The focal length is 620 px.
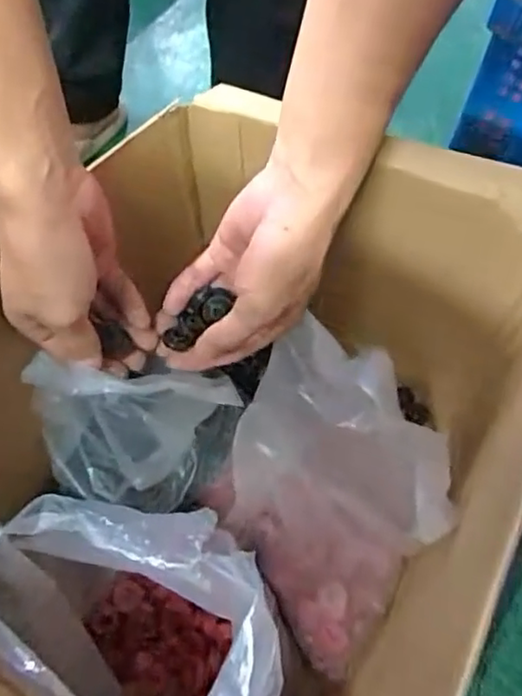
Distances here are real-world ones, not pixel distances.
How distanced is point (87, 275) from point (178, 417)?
13.5 cm

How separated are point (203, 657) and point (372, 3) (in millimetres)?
401

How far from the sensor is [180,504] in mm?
477

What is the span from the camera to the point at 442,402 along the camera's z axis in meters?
0.56

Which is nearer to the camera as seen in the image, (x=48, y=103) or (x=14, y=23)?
(x=14, y=23)

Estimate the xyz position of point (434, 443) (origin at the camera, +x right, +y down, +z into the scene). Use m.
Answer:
(0.095, 0.051, 0.374)

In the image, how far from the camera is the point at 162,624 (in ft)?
1.41

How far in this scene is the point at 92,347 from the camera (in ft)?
1.16

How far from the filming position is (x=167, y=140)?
1.318 feet

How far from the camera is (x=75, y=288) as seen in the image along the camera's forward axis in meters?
0.31

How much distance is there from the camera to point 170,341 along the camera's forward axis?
397mm

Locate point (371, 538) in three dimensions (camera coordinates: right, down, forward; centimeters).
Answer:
(6.9, 12.2, 43.9)

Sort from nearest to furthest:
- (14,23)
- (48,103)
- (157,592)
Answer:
(14,23) < (48,103) < (157,592)

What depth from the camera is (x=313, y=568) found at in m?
0.46

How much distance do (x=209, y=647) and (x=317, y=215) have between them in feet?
0.95

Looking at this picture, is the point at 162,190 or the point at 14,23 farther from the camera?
the point at 162,190

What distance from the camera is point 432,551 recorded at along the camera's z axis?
0.42 metres

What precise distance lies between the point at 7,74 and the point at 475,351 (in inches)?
14.71

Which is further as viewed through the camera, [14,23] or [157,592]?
[157,592]

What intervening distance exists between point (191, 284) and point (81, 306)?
100mm

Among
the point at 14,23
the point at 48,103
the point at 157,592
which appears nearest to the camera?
the point at 14,23

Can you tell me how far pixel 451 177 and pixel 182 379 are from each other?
199 millimetres

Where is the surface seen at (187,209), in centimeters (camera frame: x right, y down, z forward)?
(-6.1, -11.4, 48.0)
